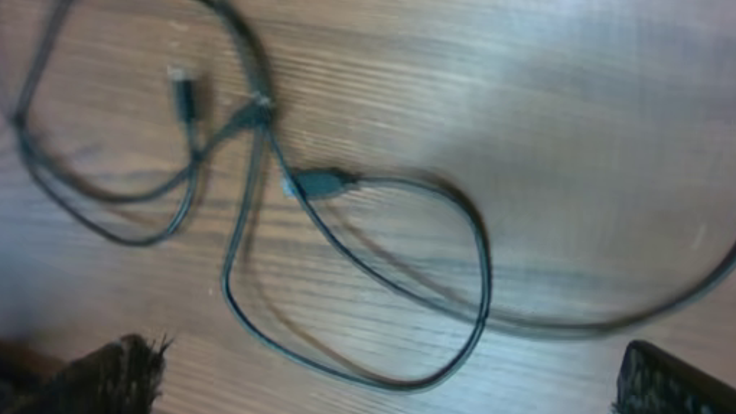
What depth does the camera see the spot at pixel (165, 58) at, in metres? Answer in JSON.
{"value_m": 0.275}

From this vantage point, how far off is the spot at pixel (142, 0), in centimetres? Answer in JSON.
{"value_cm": 27.0}

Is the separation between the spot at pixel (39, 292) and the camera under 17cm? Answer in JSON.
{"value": false}

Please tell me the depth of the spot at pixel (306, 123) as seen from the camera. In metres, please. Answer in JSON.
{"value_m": 0.256}

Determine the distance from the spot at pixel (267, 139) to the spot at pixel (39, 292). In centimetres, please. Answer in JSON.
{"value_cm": 24.0}

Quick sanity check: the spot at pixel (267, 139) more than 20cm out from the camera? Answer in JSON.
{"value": true}

